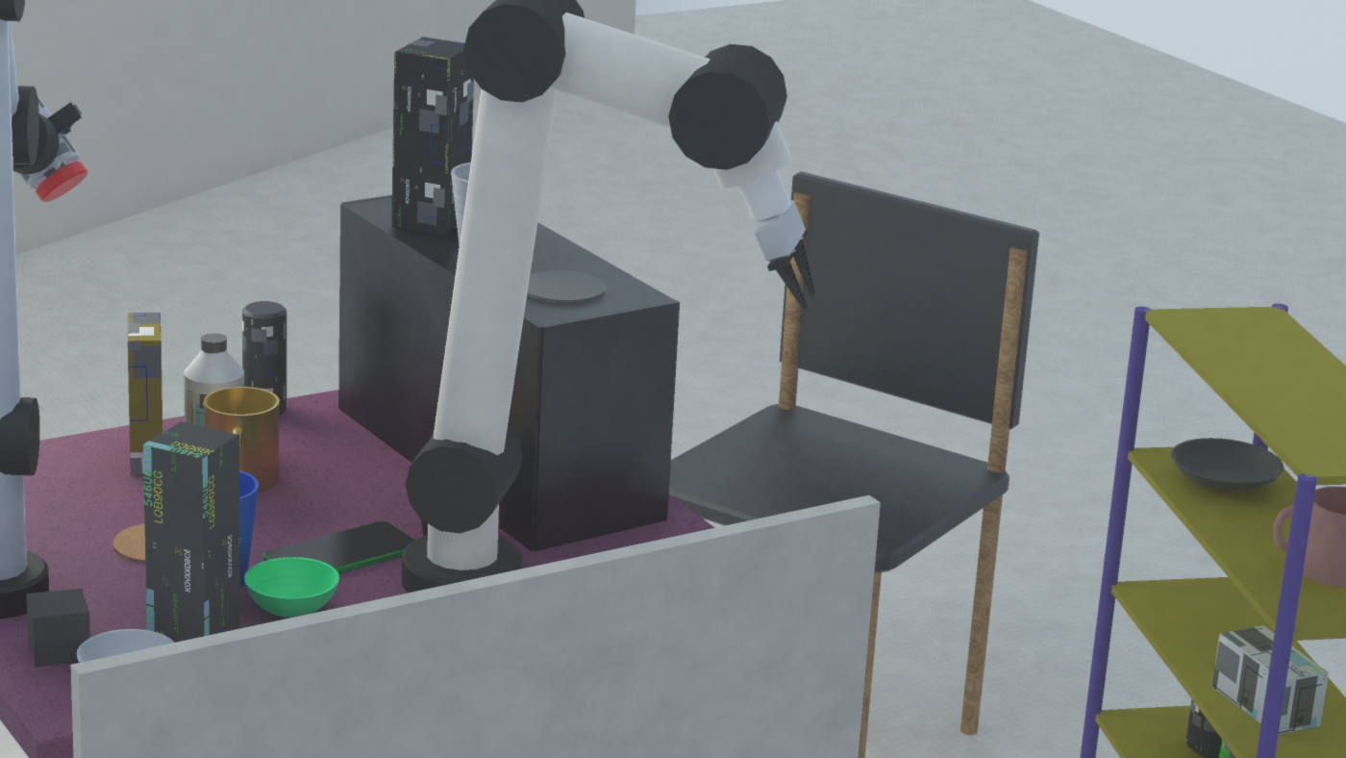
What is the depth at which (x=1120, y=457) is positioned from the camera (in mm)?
3624

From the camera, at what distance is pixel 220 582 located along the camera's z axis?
111.43 inches

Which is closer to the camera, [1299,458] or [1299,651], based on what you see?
[1299,458]

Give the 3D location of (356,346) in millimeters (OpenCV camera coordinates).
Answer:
(-379, -38, 3359)

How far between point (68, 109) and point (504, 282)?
571 millimetres

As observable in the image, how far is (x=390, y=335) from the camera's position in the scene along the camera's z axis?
327.9 centimetres

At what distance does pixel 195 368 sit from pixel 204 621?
500mm

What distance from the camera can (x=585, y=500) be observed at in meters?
3.102

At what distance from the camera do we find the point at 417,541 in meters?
3.014

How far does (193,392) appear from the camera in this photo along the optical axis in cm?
323.8

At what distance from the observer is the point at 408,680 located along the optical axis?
2658 millimetres

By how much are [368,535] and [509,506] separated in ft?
0.518

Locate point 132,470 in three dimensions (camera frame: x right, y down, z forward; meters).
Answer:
(-0.618, 0.105, 3.214)

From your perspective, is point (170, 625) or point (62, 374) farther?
point (62, 374)

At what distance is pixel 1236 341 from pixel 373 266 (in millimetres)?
1064

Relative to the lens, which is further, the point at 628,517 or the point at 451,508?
the point at 628,517

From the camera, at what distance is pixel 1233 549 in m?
3.357

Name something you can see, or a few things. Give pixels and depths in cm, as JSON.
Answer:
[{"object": "box", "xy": [143, 384], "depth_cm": 317.7}]
